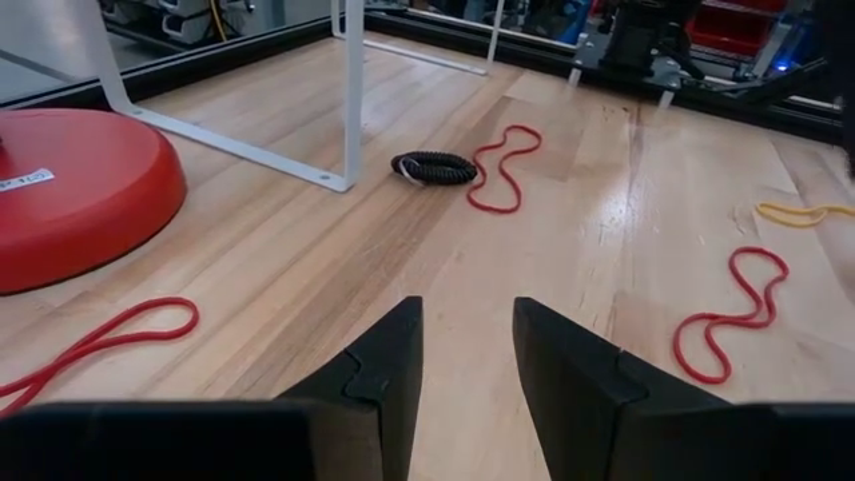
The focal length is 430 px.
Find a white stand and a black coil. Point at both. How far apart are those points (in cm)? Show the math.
White stand: pixel (96, 40), depth: about 30.3 cm
Black coil: pixel (434, 167), depth: about 30.3 cm
Gap across the image: about 25.6 cm
Depth gap = 30.3 - 30.3 = 0.0 cm
Total distance = sqrt(gap across the image^2 + depth gap^2) = sqrt(25.6^2 + 0.0^2) = 25.6 cm
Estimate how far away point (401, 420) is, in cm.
7.6
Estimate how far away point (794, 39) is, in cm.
289.6
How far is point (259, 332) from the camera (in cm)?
19.0
